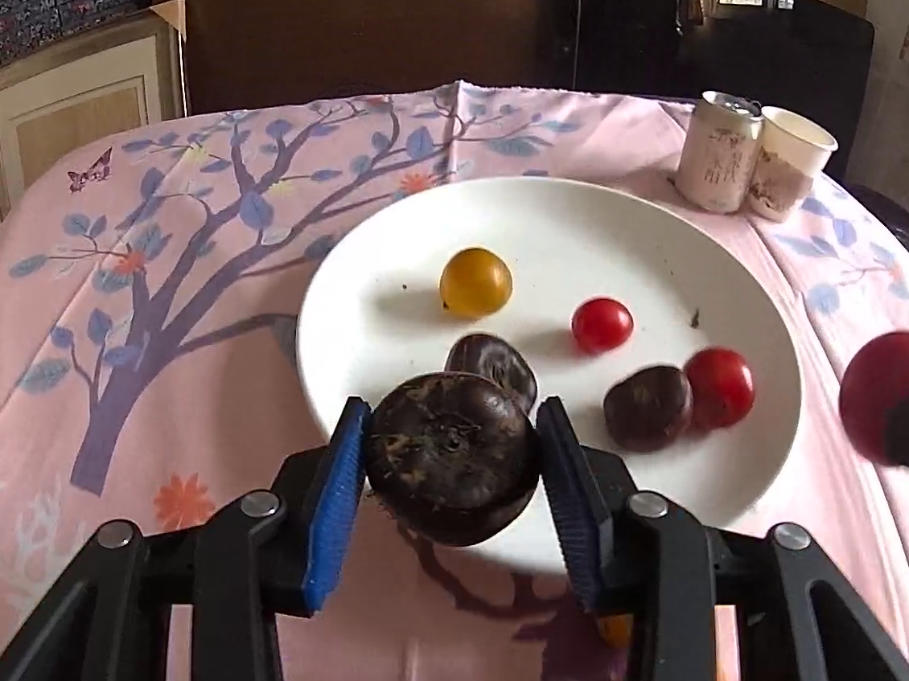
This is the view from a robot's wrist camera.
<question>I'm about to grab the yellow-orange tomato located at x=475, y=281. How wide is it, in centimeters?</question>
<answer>3.8 centimeters</answer>
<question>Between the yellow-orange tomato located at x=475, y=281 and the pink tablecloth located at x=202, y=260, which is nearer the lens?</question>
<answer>the yellow-orange tomato</answer>
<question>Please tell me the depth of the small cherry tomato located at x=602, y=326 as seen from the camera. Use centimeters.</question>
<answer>23.5 centimeters</answer>
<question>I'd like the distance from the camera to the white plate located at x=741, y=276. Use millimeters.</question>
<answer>262 millimeters</answer>
